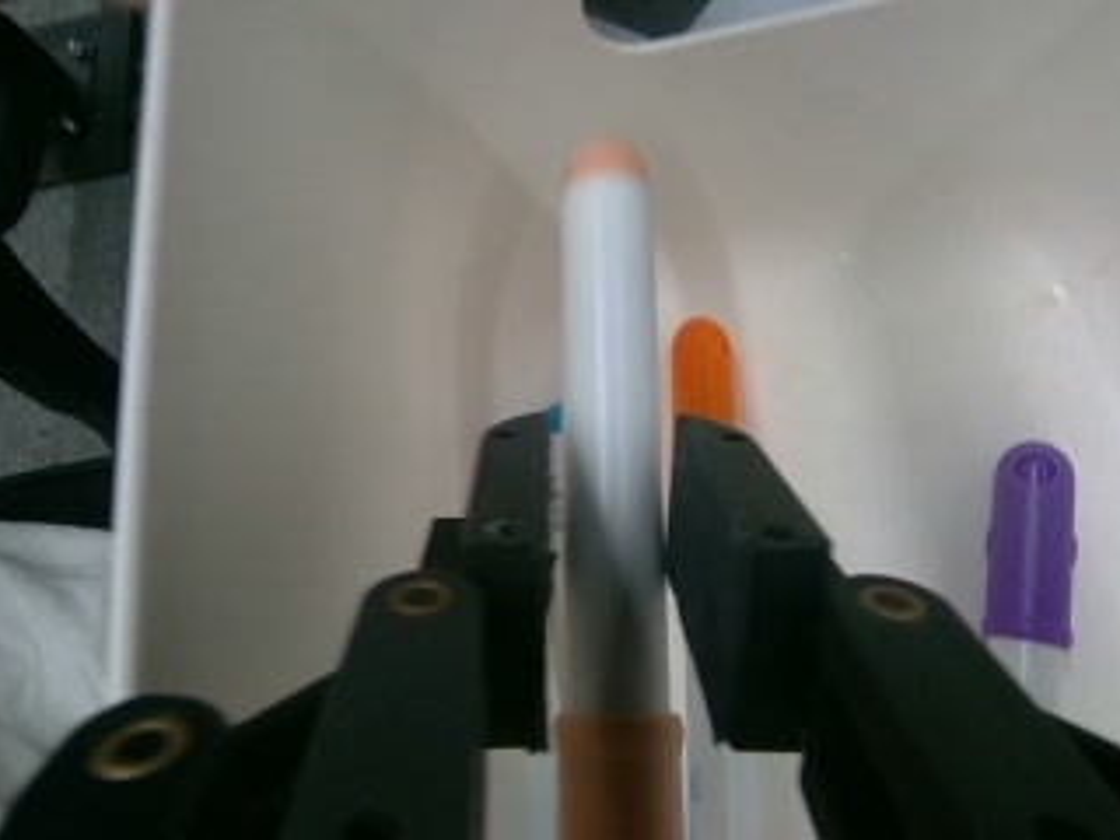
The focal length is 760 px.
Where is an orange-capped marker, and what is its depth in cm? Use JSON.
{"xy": [705, 372], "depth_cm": 18.9}
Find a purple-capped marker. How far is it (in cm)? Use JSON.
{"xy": [1030, 540], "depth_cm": 16.7}
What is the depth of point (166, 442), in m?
0.070
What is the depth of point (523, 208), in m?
0.173
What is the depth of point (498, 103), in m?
0.145
